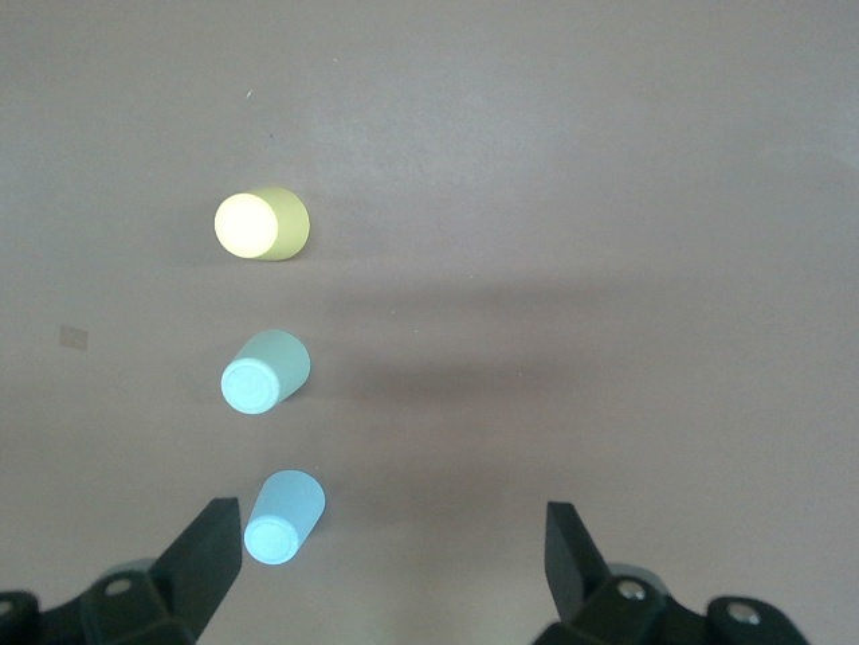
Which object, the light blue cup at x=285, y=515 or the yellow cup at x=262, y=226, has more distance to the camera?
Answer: I'd go with the light blue cup.
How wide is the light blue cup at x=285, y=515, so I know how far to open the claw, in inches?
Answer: 2.6 inches or so.
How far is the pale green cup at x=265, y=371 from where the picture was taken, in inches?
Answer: About 18.9 inches from the camera.
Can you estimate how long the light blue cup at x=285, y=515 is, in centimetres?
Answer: It's 10.2 centimetres long.
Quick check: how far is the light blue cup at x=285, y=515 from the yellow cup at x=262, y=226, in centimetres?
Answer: approx 29.0 centimetres
